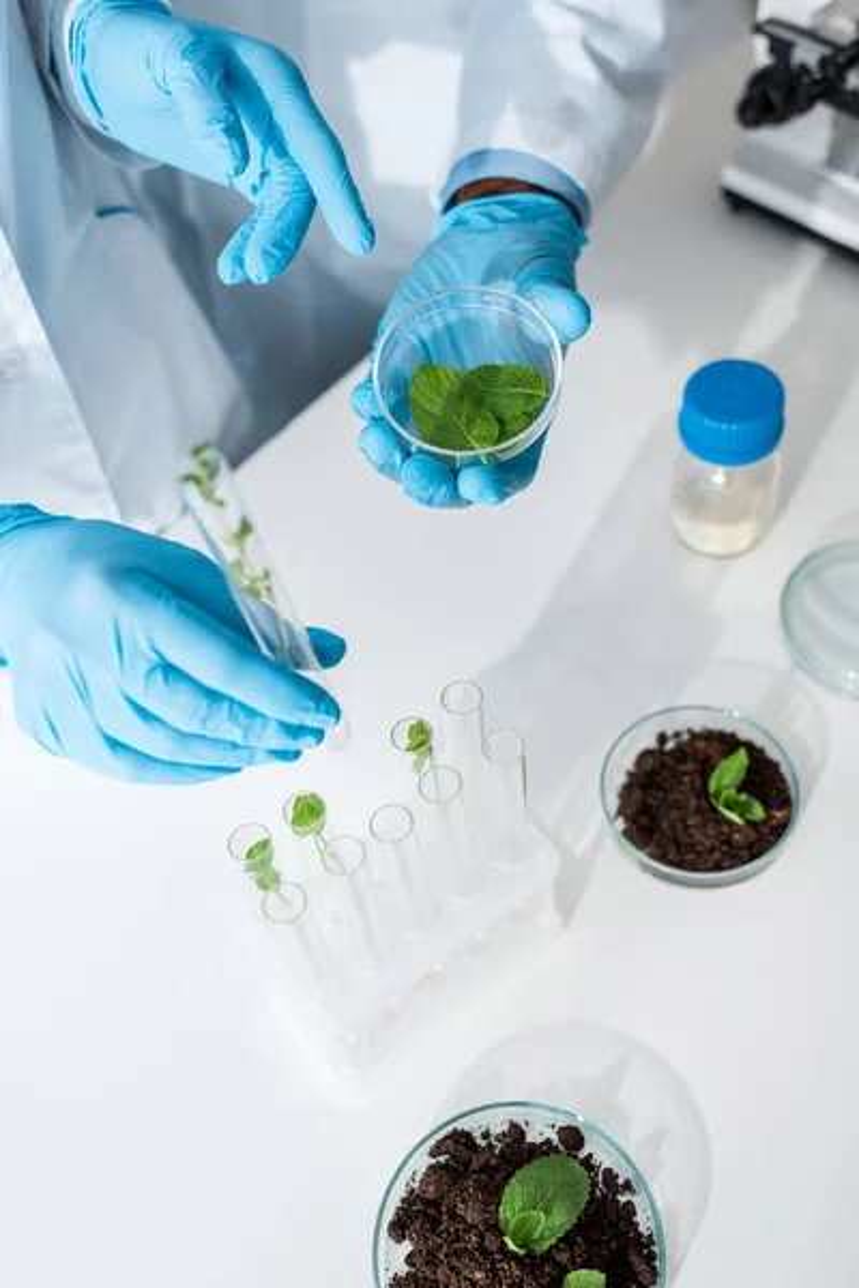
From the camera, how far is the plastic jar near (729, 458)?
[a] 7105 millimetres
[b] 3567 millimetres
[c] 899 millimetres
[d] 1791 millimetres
[c]
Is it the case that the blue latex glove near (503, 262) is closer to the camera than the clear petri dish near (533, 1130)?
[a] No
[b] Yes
[a]
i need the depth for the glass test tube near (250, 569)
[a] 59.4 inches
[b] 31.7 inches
[b]
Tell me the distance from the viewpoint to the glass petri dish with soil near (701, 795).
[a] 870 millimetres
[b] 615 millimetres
[a]
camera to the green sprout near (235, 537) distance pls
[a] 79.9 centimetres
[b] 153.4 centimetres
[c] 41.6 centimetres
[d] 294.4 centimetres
[a]
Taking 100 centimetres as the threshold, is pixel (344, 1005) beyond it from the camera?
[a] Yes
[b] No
[b]
